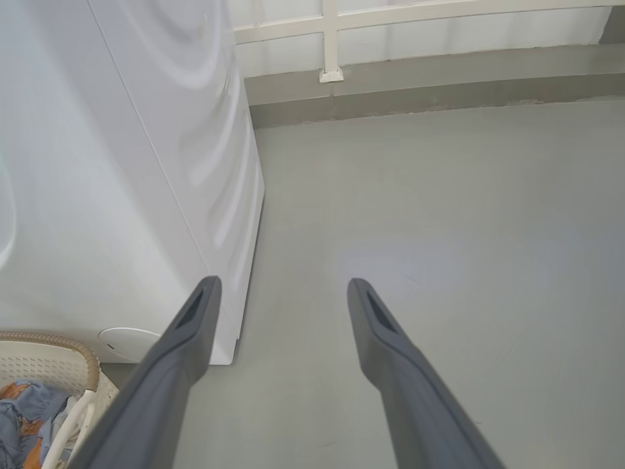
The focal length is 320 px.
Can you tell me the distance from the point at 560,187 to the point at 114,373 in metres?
0.840

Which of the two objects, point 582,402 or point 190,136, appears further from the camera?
point 582,402

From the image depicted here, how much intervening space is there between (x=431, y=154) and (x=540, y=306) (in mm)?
418

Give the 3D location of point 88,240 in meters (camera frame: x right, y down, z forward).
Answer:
(-0.186, 0.005, 0.247)

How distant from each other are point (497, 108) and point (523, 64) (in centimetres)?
17.8

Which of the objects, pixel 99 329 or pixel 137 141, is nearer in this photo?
pixel 137 141

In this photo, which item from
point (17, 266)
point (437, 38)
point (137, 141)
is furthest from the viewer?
point (437, 38)

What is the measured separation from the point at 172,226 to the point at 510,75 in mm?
986

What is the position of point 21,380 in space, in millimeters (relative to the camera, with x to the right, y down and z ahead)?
(-381, 194, 373)

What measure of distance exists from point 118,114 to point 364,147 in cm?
69.1

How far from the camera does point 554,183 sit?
67.2 cm

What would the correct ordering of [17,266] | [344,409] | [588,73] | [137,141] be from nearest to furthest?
[137,141] → [17,266] → [344,409] → [588,73]

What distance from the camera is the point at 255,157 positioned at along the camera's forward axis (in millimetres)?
615

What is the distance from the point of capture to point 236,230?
468 mm

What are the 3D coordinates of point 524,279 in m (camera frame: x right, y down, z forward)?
(0.315, 0.068, 0.519)

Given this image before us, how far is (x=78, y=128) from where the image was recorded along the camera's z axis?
0.179 meters

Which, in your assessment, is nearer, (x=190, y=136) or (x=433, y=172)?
(x=190, y=136)

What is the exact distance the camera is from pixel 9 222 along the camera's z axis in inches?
9.43

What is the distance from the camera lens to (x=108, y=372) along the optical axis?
43.1 centimetres

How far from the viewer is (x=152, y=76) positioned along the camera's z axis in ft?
0.795

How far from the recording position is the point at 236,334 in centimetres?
45.3

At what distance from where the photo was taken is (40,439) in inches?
12.56

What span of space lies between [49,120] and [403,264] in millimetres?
504
